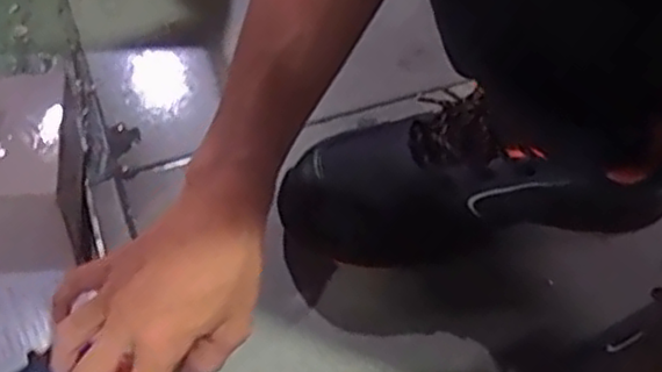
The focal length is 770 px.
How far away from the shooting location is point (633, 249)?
573 mm

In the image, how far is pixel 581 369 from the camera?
46.1 centimetres

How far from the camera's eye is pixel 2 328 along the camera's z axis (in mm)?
486

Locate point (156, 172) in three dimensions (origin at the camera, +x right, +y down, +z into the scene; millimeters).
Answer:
(-136, -11, 581)

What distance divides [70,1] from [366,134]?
328 millimetres

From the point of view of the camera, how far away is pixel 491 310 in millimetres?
542

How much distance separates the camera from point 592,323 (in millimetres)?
546

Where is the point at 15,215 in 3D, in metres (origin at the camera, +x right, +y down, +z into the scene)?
(-0.209, 0.020, 0.483)

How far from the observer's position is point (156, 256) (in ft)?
1.347

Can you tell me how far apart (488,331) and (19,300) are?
1.030 feet

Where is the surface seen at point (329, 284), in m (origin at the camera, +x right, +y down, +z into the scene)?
(-0.004, 0.067, 0.543)

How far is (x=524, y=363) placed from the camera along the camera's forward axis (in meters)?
0.528

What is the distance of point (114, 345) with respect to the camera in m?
0.411

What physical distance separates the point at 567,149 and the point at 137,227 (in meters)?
0.290

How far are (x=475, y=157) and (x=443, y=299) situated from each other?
10.5 cm

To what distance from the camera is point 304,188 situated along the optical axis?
524mm
